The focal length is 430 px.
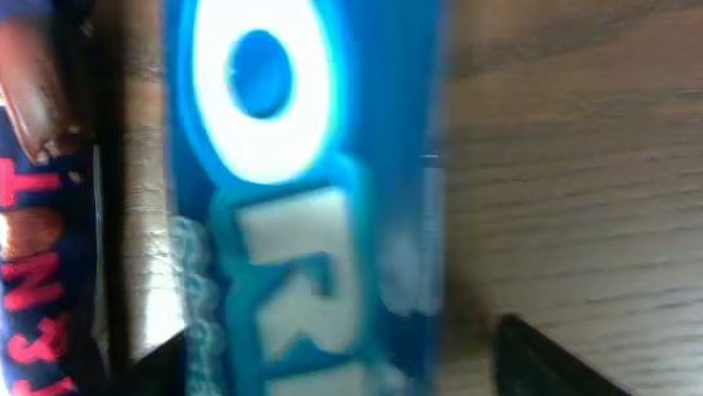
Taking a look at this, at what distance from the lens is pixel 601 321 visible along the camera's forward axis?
0.10 meters

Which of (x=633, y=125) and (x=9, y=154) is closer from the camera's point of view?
(x=9, y=154)

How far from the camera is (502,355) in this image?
86mm

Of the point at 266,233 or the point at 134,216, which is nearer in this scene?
the point at 266,233

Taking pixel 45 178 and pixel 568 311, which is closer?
pixel 45 178

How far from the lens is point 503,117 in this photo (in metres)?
0.09

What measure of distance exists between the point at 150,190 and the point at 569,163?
93 mm

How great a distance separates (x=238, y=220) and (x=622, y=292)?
0.09 m

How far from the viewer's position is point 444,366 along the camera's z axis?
10.1 centimetres

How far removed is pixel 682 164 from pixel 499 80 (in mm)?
46

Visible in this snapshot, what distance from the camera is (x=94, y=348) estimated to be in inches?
3.45

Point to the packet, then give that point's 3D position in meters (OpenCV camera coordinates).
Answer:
[302,182], at (-0.007, -0.002, 0.064)

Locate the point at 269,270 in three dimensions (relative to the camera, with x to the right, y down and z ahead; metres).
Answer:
(-0.013, 0.011, 0.067)

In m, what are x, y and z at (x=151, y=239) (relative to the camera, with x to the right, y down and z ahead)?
(-0.044, 0.009, 0.095)

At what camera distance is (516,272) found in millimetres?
98

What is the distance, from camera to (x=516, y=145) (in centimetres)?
9.4

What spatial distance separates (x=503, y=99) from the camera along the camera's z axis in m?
0.09

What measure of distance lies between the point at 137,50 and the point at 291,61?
4.8cm
